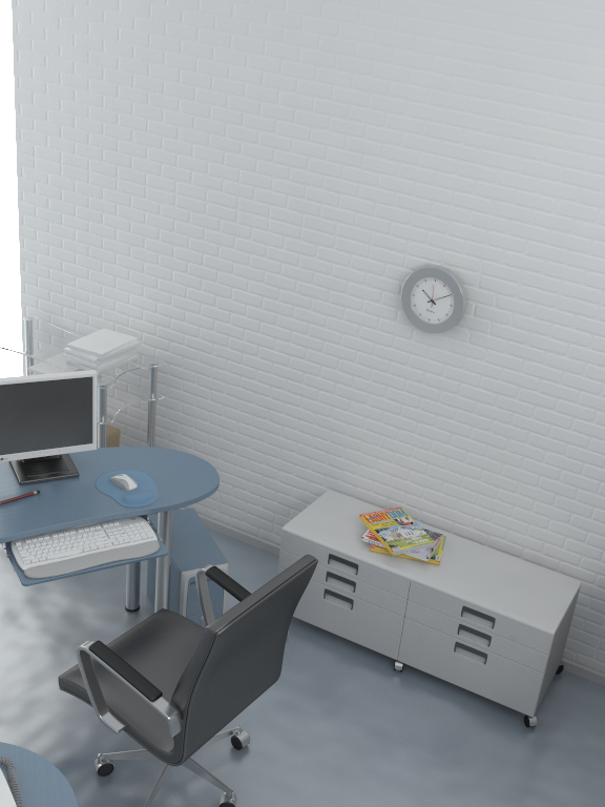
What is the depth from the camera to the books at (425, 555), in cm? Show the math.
Opposite edges: (363, 540), (444, 540)
Actual size across the line of sight ≈ 34.6 cm
Size in pixels = 444 - 363 = 81 px
Focal length ≈ 930 px
Distance = focal length * actual size / size in pixels = 930 * 34.6 / 81 = 397.3 cm
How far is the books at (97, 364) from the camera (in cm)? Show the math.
Opposite edges: (65, 359), (137, 357)
Actual size across the line of sight ≈ 34.1 cm
Size in pixels = sqrt((137 - 65)^2 + (359 - 357)^2) = 72 px
Distance = focal length * actual size / size in pixels = 930 * 34.1 / 72 = 440.5 cm
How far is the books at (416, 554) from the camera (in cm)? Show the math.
Opposite edges: (363, 534), (443, 549)
Actual size across the line of sight ≈ 34.8 cm
Size in pixels = sqrt((443 - 363)^2 + (549 - 534)^2) = 81 px
Distance = focal length * actual size / size in pixels = 930 * 34.8 / 81 = 399.6 cm
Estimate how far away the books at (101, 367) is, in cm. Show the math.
Opposite edges: (65, 357), (137, 358)
Actual size across the line of sight ≈ 34.3 cm
Size in pixels = sqrt((137 - 65)^2 + (358 - 357)^2) = 72 px
Distance = focal length * actual size / size in pixels = 930 * 34.3 / 72 = 443.0 cm
